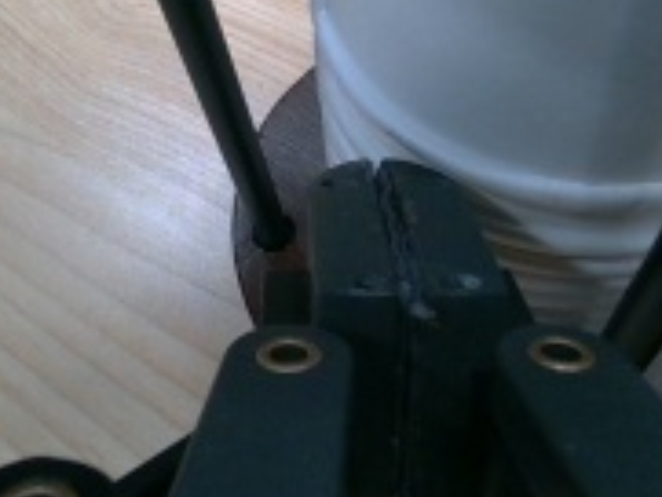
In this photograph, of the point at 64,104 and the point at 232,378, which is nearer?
the point at 232,378

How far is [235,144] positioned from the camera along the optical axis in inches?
4.86

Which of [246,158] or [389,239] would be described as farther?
[246,158]

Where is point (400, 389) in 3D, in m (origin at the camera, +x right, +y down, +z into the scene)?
(0.007, 0.014, 0.080)

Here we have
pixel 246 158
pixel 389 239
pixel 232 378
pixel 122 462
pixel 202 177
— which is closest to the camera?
pixel 232 378

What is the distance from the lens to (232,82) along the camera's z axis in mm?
113

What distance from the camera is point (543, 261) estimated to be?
0.104 meters

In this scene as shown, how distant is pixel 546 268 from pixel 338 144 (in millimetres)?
41

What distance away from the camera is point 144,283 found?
168 mm

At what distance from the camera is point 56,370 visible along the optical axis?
161 mm

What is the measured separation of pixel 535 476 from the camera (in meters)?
0.064

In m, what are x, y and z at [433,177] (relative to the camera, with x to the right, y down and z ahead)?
(0.012, -0.009, 0.097)

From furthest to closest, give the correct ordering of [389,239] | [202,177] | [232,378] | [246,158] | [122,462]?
[202,177], [122,462], [246,158], [389,239], [232,378]

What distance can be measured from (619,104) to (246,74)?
0.116 meters

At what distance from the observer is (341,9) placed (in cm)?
9.3

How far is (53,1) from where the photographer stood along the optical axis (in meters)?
0.209

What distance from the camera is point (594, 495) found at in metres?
0.056

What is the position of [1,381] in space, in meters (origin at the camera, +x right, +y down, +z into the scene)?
(-0.066, 0.027, 0.161)

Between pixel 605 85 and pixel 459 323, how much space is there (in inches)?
1.39

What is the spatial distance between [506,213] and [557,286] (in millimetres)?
19

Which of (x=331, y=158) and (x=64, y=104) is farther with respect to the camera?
(x=64, y=104)

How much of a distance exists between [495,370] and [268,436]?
0.073 ft

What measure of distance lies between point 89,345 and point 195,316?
0.022 m
